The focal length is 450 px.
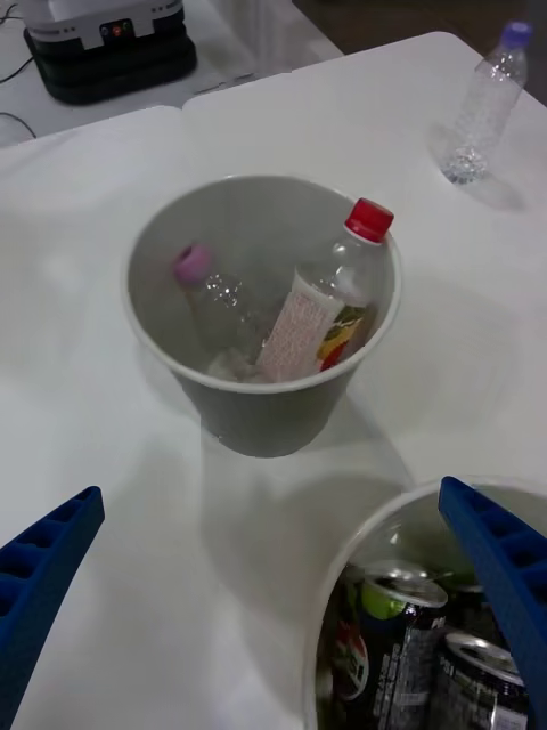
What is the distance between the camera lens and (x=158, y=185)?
27.55 inches

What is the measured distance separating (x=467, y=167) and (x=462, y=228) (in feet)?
0.341

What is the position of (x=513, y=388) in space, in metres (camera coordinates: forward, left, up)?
(0.531, -0.292, -0.024)

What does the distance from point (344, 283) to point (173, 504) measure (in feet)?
0.946

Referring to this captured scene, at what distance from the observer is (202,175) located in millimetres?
711

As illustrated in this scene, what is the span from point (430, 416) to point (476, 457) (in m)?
0.066

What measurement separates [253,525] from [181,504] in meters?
0.078

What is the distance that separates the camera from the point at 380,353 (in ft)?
1.826

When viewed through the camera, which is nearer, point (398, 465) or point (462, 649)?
point (462, 649)

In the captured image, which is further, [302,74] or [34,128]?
[34,128]

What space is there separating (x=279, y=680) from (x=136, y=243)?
0.395 meters

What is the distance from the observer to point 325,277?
0.354 meters

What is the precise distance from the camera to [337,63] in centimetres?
86.5

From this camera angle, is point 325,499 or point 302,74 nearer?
point 325,499

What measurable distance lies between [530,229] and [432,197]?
0.491ft

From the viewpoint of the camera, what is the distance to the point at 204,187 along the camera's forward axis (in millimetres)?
371

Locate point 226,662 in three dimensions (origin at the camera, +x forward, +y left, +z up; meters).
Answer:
(0.404, 0.039, -0.268)

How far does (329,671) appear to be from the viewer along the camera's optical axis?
273mm

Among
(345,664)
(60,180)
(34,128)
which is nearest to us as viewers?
(345,664)

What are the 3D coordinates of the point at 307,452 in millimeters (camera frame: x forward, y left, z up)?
(497, -42, -93)

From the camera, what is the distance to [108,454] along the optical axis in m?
0.494

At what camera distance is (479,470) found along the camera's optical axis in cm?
48.6

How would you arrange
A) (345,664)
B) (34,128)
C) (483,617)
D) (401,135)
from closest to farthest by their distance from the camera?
1. (345,664)
2. (483,617)
3. (401,135)
4. (34,128)
